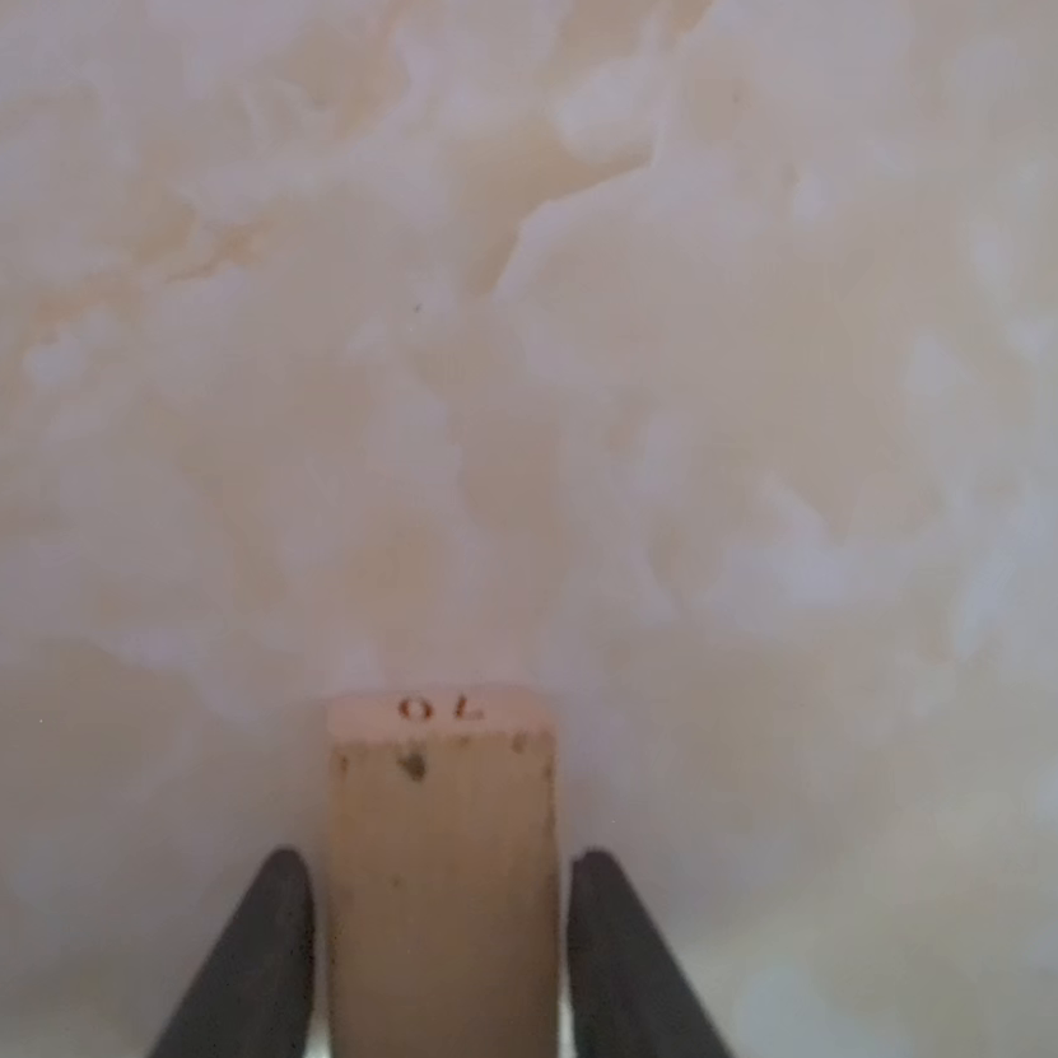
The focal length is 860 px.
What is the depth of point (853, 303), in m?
0.111
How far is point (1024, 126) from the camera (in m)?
0.114
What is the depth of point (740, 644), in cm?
10.9
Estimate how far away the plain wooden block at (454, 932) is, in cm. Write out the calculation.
Actual size ≈ 2.3 cm
Endpoints: (327, 932), (559, 932)
Size in the image = 559 - 327 = 232 px
Depth = focal length × actual size / size in the image = 860 × 2.3 / 232 = 8.5 cm
